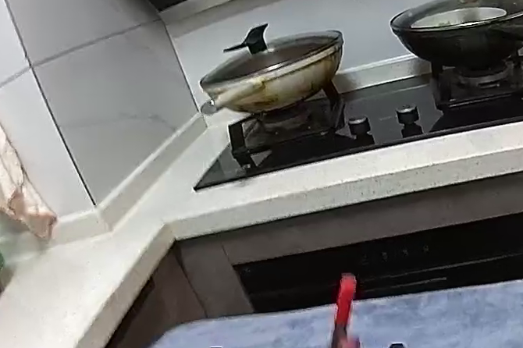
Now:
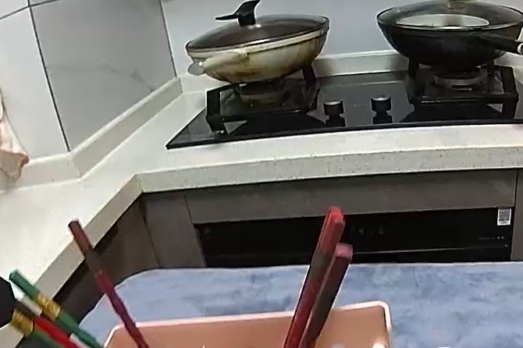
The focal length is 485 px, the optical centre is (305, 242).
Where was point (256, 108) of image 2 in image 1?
[281, 136]
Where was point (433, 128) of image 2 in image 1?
[465, 133]
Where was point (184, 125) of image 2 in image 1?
[210, 163]
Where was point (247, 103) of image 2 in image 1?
[272, 131]
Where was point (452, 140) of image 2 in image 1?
[486, 145]
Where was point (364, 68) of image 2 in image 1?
[387, 77]
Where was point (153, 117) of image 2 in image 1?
[178, 158]
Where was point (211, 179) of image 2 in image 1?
[242, 219]
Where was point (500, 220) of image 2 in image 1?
out of view
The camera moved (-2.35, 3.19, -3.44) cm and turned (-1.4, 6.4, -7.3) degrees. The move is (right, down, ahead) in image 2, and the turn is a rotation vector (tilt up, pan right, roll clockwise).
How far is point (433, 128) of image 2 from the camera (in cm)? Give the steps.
Same point in image 1: (465, 133)
Lens distortion: too large to triangulate
Estimated depth ≈ 82.6 cm
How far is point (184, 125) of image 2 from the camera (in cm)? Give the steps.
Same point in image 1: (210, 163)
Lens distortion: too large to triangulate
Estimated depth ≈ 105.2 cm
